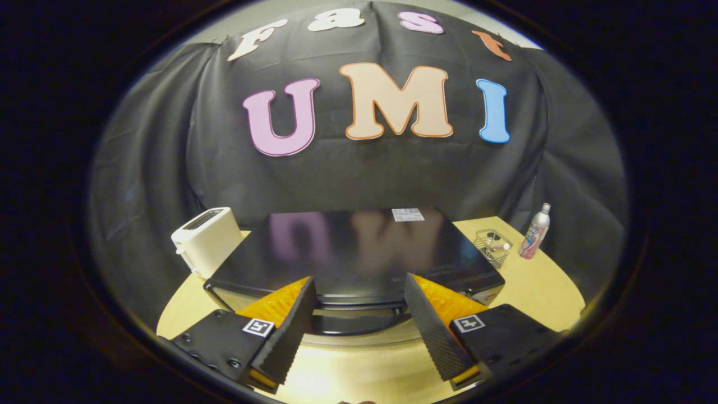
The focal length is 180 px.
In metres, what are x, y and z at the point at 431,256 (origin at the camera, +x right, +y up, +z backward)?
(0.073, -0.057, -0.180)

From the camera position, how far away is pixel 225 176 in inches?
22.69

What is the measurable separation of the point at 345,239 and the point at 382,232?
0.05 m

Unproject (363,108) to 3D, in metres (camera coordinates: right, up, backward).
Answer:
(0.000, 0.341, -0.467)

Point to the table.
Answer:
[538,292]

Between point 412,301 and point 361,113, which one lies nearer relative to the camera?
point 412,301

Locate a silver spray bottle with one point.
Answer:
(535, 231)

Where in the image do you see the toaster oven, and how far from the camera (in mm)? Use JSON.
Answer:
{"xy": [359, 252], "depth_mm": 195}

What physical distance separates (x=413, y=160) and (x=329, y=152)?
0.871 feet

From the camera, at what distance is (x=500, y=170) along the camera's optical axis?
0.56 meters

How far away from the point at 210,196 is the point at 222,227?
1.284 ft

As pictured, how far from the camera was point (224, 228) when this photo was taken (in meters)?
0.40

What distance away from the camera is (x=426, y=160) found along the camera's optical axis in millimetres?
547

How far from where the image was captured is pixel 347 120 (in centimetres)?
49.0

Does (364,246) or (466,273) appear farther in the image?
(364,246)

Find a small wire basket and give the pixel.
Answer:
(492, 247)

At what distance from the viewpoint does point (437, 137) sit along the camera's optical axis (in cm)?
50.9

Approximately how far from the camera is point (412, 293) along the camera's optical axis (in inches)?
4.66

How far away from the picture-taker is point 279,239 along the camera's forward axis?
0.746 ft

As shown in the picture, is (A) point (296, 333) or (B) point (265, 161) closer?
(A) point (296, 333)

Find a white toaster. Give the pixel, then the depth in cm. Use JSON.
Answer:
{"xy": [206, 239], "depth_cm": 31.8}

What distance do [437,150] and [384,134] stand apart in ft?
0.59
